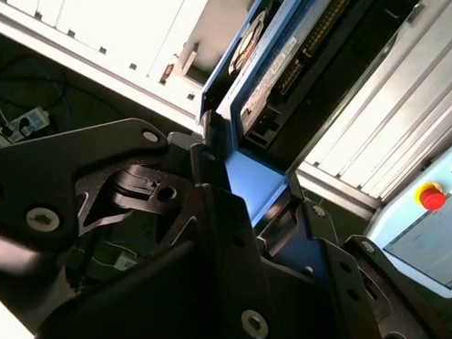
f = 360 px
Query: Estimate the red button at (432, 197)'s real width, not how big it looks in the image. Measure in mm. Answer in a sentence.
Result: The width across the red button at (432, 197) works out to 30 millimetres.
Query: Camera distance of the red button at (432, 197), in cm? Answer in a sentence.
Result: The depth of the red button at (432, 197) is 47.0 centimetres.
